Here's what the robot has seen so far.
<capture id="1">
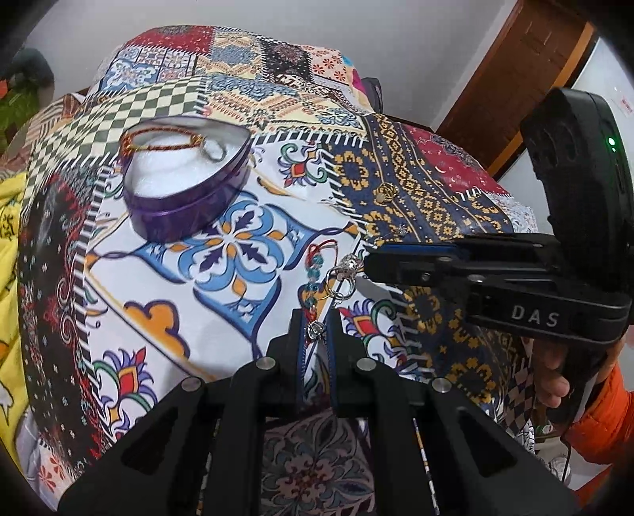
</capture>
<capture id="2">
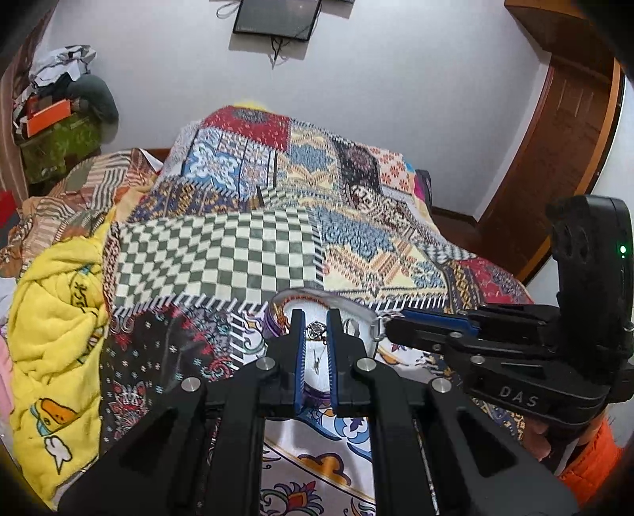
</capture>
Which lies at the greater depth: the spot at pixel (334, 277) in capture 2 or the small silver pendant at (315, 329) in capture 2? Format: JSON {"answer": "spot at pixel (334, 277) in capture 2"}
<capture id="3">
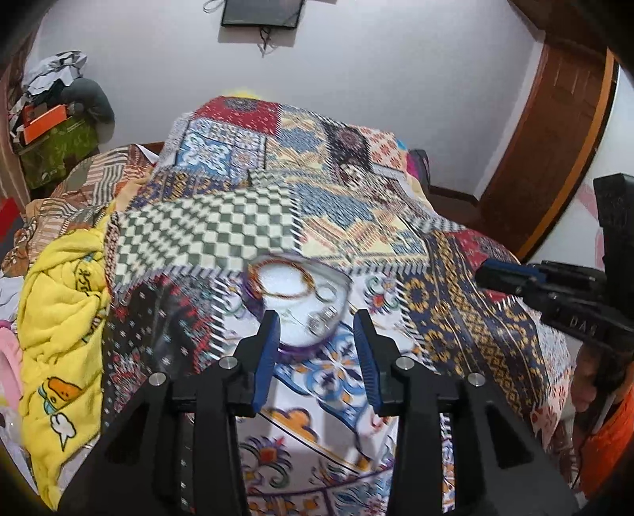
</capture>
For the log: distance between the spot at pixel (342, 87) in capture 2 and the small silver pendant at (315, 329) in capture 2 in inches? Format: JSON {"answer_in": 56}
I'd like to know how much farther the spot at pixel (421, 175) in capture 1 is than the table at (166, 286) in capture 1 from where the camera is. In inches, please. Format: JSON {"answer_in": 6}
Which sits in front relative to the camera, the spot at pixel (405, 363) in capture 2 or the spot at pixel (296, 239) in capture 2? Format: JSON {"answer": "spot at pixel (405, 363) in capture 2"}
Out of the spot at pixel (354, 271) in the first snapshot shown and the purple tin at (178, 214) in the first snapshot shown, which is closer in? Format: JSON {"answer": "purple tin at (178, 214) in the first snapshot shown"}
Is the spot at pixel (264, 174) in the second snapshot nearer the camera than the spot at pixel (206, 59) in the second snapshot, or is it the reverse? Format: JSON {"answer": "spot at pixel (264, 174) in the second snapshot"}
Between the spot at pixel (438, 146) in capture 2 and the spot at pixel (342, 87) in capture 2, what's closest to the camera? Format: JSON {"answer": "spot at pixel (342, 87) in capture 2"}
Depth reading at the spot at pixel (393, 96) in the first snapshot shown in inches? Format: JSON {"answer_in": 61}
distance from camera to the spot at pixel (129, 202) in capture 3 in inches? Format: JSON {"answer_in": 15}
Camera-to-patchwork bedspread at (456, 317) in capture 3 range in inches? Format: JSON {"answer_in": 11}
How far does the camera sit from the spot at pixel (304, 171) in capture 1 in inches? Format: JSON {"answer_in": 8}
